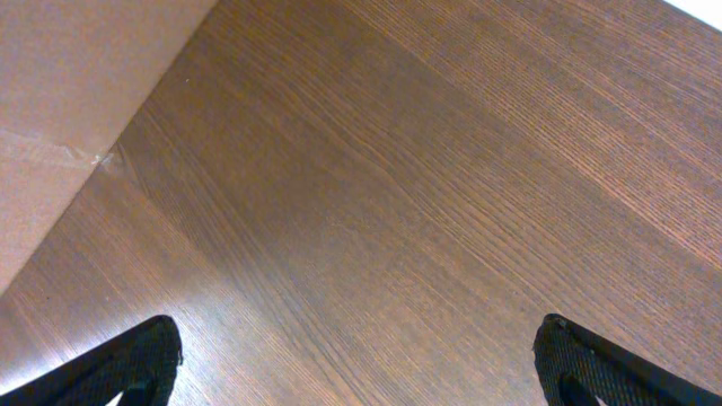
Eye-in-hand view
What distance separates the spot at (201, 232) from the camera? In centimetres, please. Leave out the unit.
37.7

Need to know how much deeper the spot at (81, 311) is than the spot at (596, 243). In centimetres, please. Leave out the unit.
11.1

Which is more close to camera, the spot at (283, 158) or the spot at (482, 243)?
spot at (482, 243)

